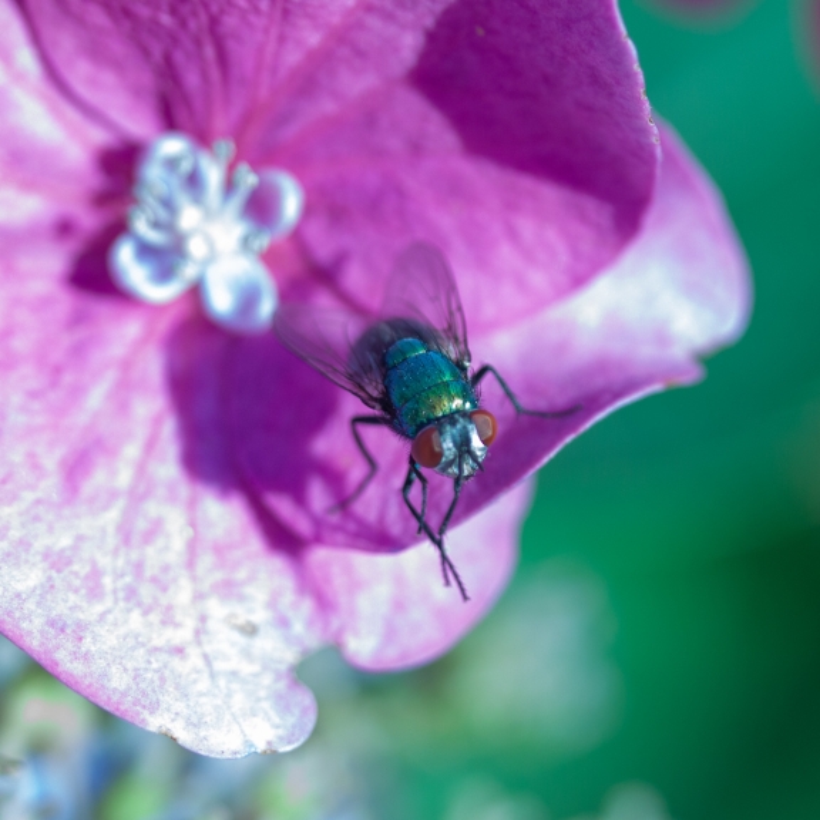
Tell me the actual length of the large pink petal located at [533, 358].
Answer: I make the large pink petal located at [533, 358] about 0.8 in.
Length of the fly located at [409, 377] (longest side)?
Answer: Roughly 0.5 in.
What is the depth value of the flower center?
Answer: Close to 2.8 in.
